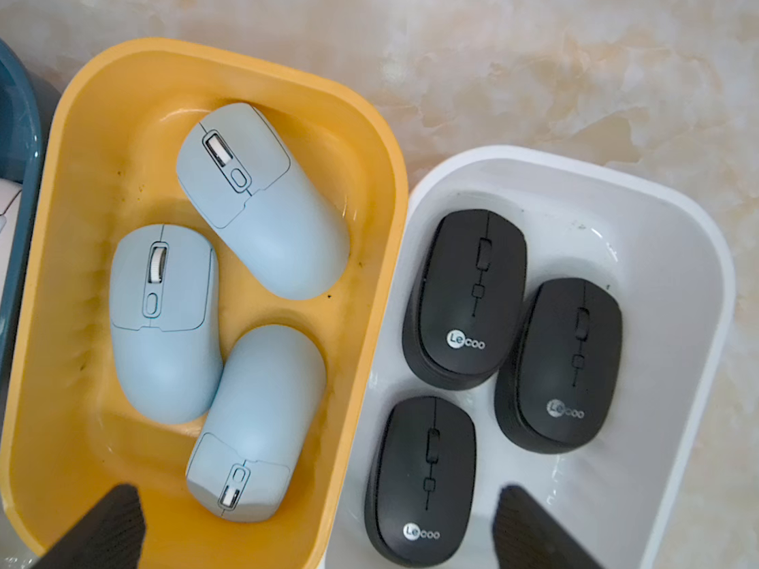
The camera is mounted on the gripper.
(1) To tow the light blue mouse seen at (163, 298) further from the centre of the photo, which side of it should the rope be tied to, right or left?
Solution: left
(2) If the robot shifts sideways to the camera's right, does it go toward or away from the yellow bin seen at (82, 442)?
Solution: away from
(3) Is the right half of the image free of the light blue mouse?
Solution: yes
